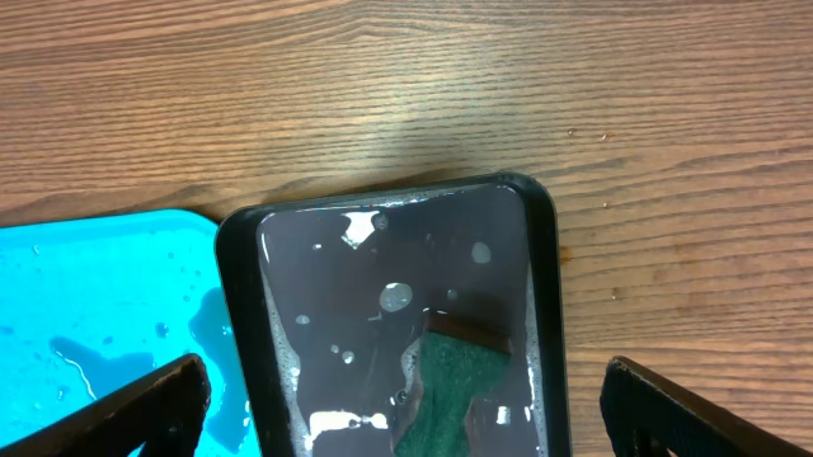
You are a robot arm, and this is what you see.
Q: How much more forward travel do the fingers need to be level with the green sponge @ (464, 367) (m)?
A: About 0.114m.
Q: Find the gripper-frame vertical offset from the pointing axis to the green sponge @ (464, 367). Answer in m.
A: Shift 0.104m down.
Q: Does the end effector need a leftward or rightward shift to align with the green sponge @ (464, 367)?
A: I'd say right.
